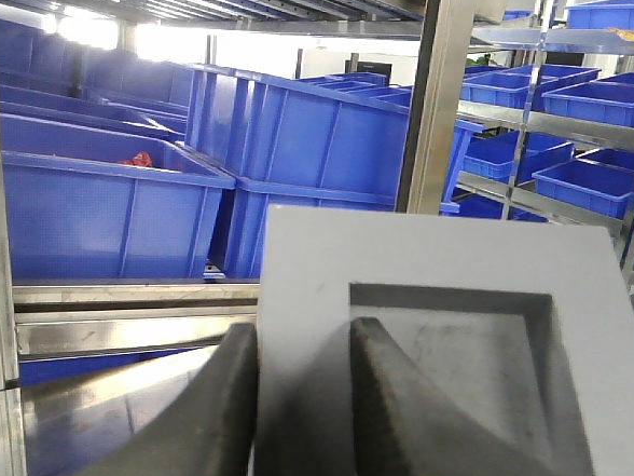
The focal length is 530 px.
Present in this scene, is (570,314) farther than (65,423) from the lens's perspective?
No

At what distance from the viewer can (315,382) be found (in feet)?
0.352

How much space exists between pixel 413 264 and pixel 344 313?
0.75 inches

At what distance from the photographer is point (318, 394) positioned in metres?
0.107

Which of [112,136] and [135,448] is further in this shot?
[112,136]

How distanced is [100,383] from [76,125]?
563 millimetres

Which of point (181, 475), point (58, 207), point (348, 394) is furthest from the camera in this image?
point (58, 207)

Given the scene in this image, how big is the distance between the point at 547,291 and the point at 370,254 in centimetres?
3.9

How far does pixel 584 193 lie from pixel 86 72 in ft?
7.329

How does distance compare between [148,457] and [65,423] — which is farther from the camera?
[65,423]

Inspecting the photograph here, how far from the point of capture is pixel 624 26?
2.283 m

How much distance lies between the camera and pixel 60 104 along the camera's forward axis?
1181 millimetres

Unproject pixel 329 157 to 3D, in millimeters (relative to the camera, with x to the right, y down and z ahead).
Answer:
(20, -132, 867)

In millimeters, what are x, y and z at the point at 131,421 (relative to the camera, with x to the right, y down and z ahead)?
(-197, 194, 570)

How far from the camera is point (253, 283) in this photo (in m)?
0.812

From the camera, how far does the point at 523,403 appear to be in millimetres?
117

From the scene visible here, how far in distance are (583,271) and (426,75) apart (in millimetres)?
714

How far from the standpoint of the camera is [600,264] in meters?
0.126

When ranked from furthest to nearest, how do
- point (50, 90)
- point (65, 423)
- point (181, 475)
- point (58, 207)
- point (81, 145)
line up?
point (50, 90), point (81, 145), point (58, 207), point (65, 423), point (181, 475)

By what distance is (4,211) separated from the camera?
570 mm

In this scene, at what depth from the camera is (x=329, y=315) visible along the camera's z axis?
112mm

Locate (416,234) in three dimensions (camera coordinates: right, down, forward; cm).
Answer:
(2.3, -0.1, 12.5)

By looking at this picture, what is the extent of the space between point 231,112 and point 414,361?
0.790 meters
